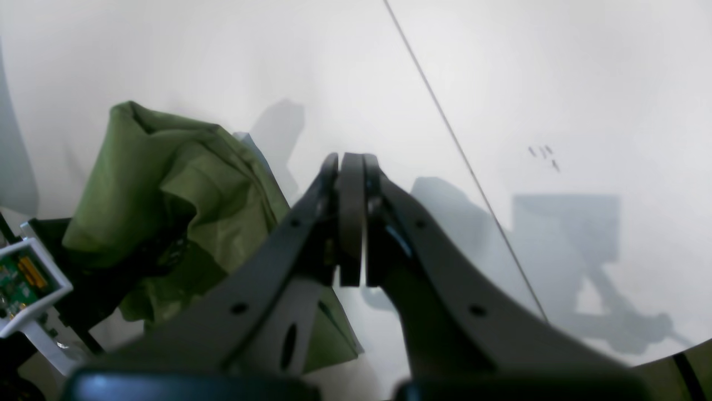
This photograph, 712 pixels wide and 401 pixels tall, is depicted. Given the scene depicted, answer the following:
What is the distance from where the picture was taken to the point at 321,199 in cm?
9.3

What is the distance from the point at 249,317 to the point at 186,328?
0.033ft

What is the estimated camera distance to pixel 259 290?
61 millimetres

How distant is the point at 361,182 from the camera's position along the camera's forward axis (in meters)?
0.097

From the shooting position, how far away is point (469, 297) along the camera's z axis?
0.196ft

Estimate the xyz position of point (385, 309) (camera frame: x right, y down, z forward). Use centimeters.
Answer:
(2.1, 7.8, 22.0)

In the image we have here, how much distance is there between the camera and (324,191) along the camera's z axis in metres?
0.096

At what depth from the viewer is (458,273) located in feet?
0.217

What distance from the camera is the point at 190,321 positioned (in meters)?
0.053

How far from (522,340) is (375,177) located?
63mm

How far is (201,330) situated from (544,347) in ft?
0.186

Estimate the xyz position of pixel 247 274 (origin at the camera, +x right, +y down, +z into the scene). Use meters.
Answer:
(-0.023, 0.016, 0.065)

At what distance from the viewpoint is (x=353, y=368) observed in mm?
239

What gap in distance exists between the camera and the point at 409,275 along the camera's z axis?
0.076 meters

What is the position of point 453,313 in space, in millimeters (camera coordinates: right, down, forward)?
(18, 21, 56)
